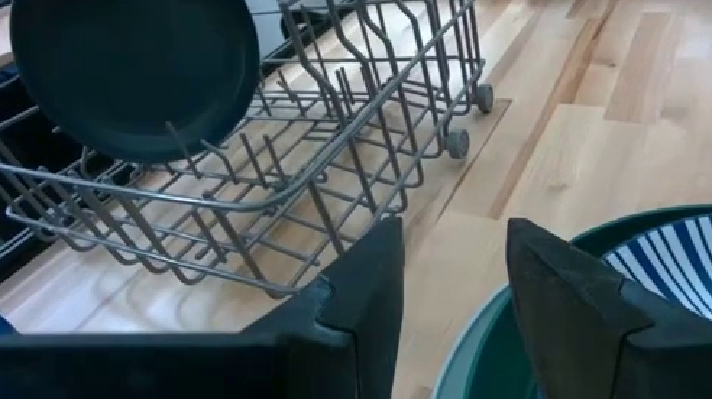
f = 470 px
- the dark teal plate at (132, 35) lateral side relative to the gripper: Left
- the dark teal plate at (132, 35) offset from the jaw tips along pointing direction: 27.8 centimetres
